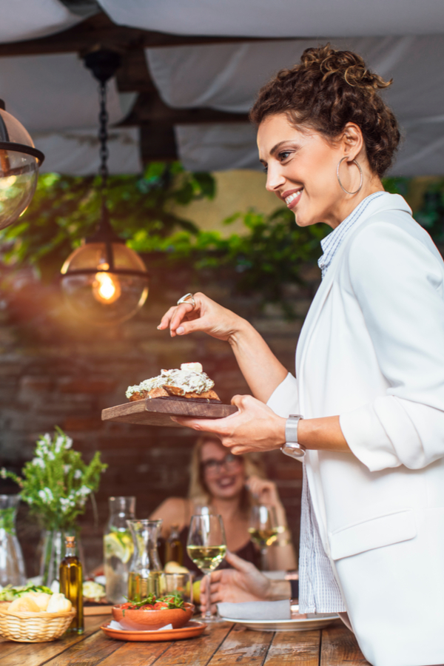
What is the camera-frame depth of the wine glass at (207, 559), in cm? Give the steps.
Opposite edges: (206, 514), (206, 622)
True span across the line of sight ≈ 25.3 cm
Apparent span = 622 − 514 = 108 px
Focal length ≈ 660 px
Distance = focal length × true span / apparent span = 660 × 25.3 / 108 = 154.6 cm
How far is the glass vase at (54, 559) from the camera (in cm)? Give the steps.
Opposite edges: (49, 530), (49, 587)
True span across the line of sight ≈ 15.6 cm
Apparent span = 587 − 530 = 57 px
Distance = focal length × true span / apparent span = 660 × 15.6 / 57 = 180.6 cm
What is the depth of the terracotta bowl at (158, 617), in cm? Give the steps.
Opposite edges: (112, 617), (193, 613)
True span across the line of sight ≈ 16.1 cm
Apparent span = √((193 − 112)² + (617 − 613)²) = 81 px
Distance = focal length × true span / apparent span = 660 × 16.1 / 81 = 131.2 cm
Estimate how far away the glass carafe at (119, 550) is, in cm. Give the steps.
Opposite edges: (119, 496), (115, 604)
True span across the line of sight ≈ 28.7 cm
Apparent span = √((119 − 115)² + (604 − 496)²) = 108 px
Distance = focal length × true span / apparent span = 660 × 28.7 / 108 = 175.4 cm
